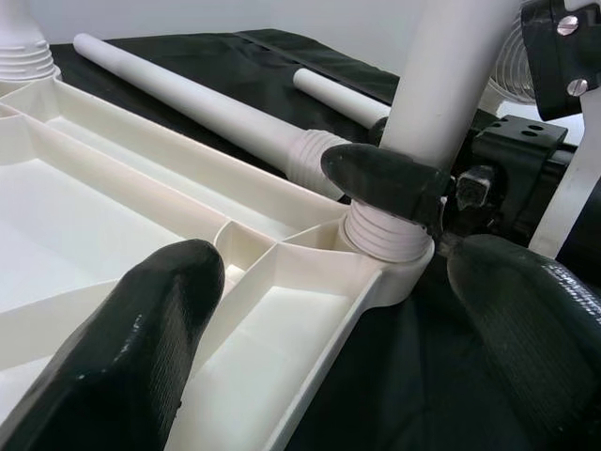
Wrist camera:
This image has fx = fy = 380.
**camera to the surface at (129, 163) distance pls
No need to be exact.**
about 27 centimetres

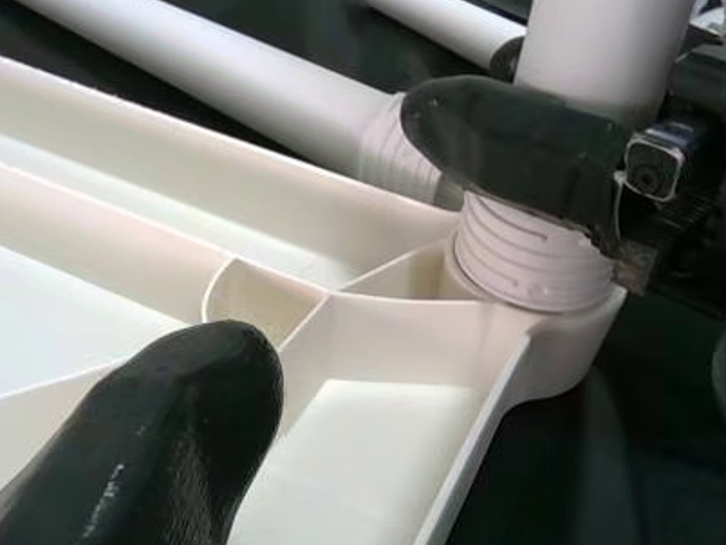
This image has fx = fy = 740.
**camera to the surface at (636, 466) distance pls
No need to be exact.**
about 20 centimetres

